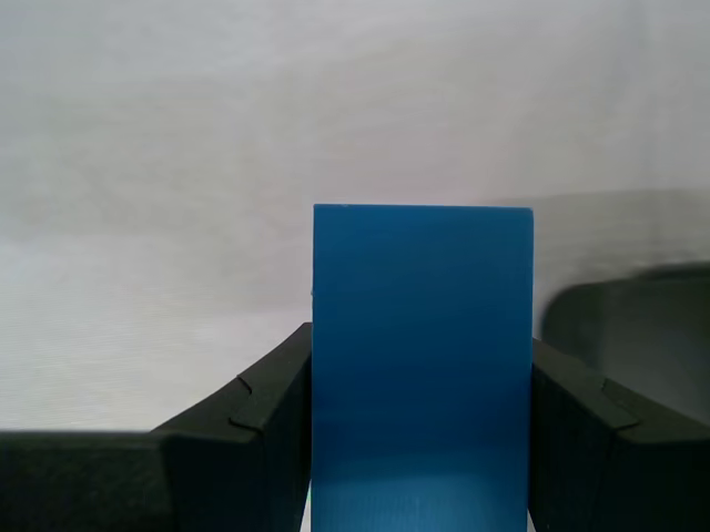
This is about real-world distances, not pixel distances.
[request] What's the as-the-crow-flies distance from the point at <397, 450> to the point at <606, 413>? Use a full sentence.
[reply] Between the point at <397, 450> and the point at <606, 413>, the distance is 35 millimetres.
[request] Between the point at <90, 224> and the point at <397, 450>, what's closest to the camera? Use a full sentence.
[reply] Checking the point at <90, 224> against the point at <397, 450>, the one with less depth is the point at <397, 450>.
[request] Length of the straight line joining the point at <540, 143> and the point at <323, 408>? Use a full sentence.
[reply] Between the point at <540, 143> and the point at <323, 408>, the distance is 189 millimetres.
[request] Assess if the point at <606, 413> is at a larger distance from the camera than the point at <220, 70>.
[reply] No.
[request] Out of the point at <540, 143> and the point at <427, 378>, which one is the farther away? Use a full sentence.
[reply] Of the pair the point at <540, 143> and the point at <427, 378>, the one farther out is the point at <540, 143>.
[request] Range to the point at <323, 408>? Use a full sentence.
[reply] Measured from the camera, the point at <323, 408> is 77 millimetres away.
